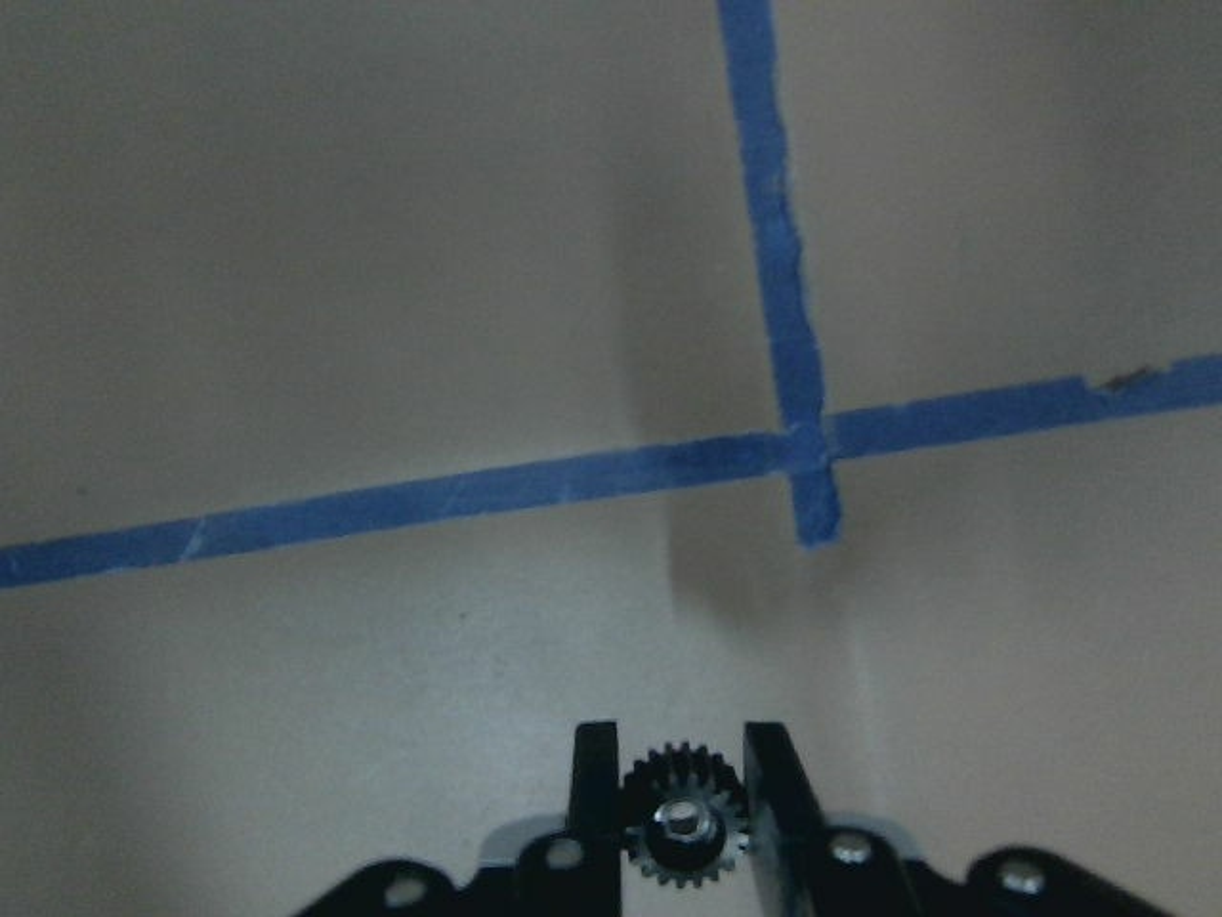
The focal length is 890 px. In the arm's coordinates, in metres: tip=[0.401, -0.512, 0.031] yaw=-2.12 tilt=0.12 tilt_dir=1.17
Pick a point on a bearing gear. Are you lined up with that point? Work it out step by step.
Bearing gear: pixel (684, 797)
Going straight down, the gripper lands at: (680, 778)
Gap right in the image: about 0.001 m
Gap up in the image: about 0.000 m
Image right, in the arm's axes = (cos(yaw), sin(yaw)) = (cos(-2.12), sin(-2.12)) = (-0.522, -0.853)
Image up, in the arm's axes = (-sin(yaw), cos(yaw)) = (0.853, -0.522)
Move = gap right * image right + gap up * image up = 0.001 * (-0.522, -0.853) + 0.000 * (0.853, -0.522) = (-0.001, -0.001) m
Target = tip + move = (0.401, -0.512) + (-0.001, -0.001) = (0.400, -0.513) m
Length of the move = sqrt((-0.001)^2 + (-0.001)^2) = 0.001 m
Lined up (within 0.02 m)? 0.001 < 0.02, so yes
